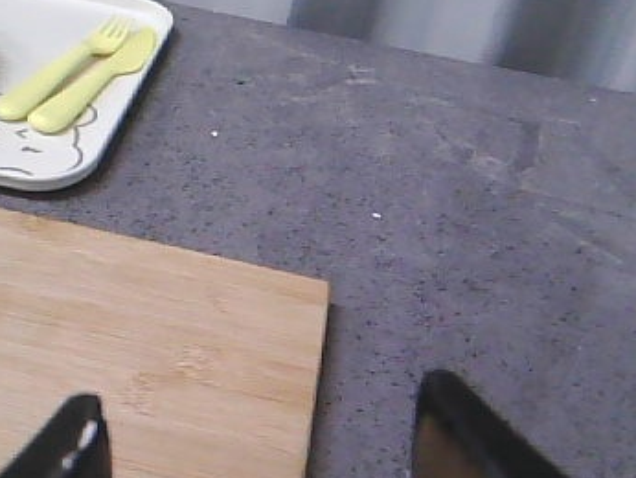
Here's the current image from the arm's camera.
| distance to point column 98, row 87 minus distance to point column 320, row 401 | 0.173 m |
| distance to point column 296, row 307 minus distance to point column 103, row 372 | 0.055 m |
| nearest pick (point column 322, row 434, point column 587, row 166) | point column 322, row 434 |
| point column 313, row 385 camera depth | 0.380 m |
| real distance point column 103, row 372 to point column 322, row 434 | 0.094 m |
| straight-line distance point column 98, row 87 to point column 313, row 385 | 0.282 m |
